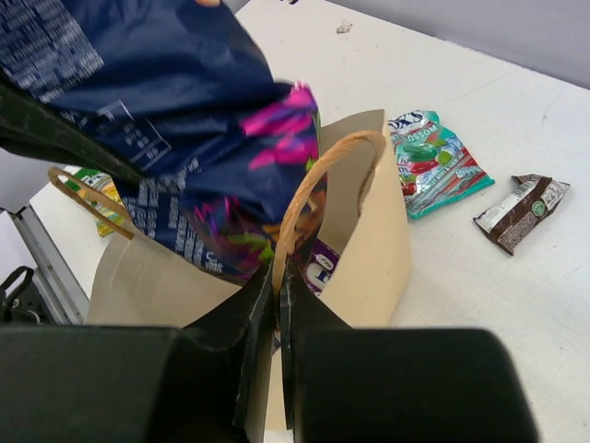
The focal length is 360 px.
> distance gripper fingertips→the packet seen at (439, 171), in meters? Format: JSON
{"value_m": 0.378}
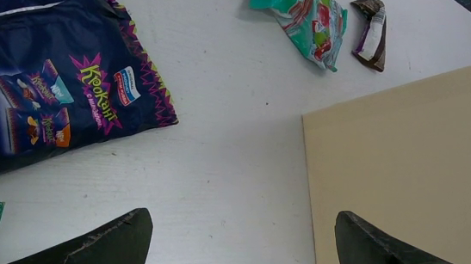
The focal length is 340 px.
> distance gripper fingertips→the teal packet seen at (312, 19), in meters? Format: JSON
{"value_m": 0.332}
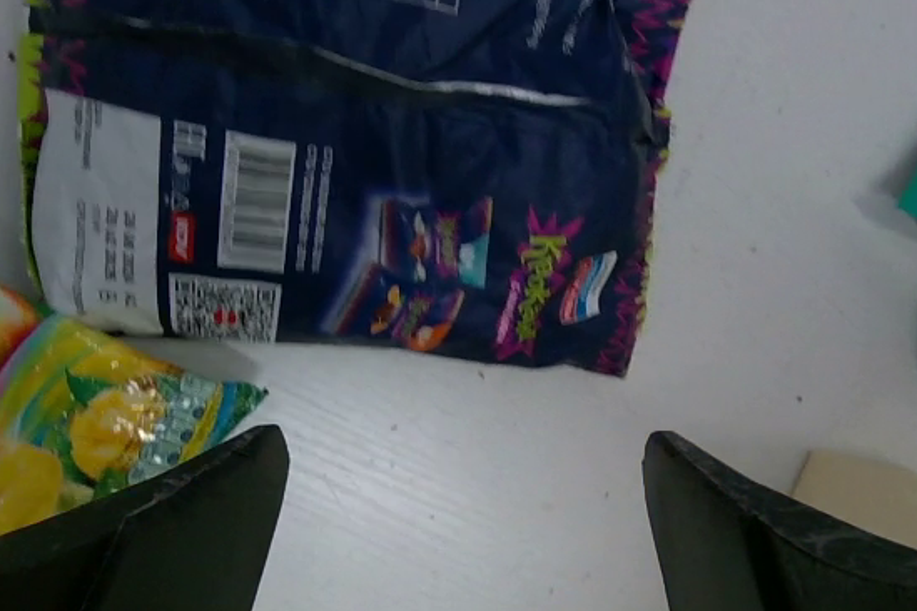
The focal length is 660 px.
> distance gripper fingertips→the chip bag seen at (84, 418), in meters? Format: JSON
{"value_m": 0.127}
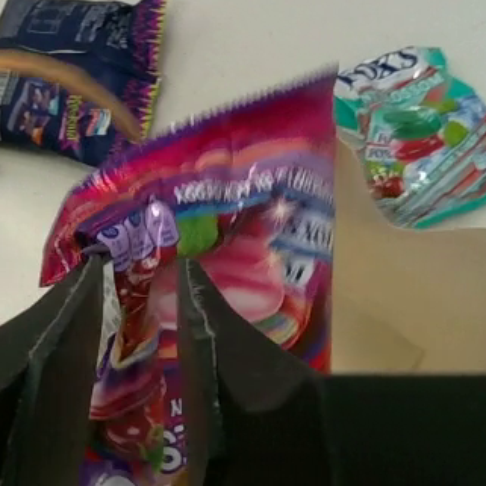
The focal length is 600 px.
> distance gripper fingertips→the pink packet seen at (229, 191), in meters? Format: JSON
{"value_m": 0.034}
